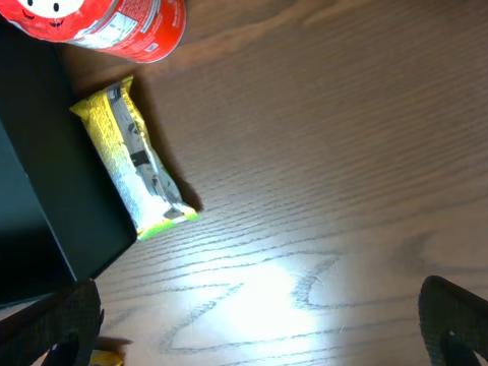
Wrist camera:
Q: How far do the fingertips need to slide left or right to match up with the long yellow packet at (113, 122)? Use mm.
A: 106 millimetres left.
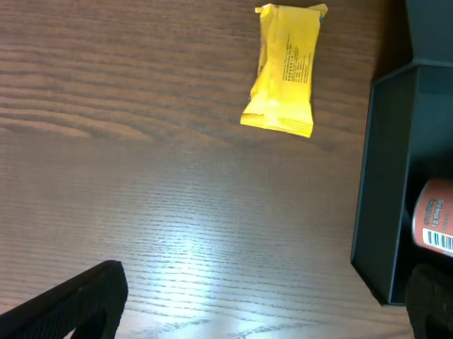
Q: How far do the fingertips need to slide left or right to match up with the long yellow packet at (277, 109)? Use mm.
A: 12 millimetres right.
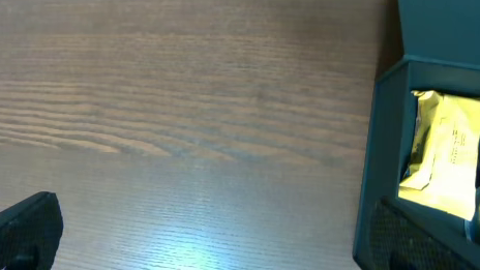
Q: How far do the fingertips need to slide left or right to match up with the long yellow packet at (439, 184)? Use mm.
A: 204 millimetres right.
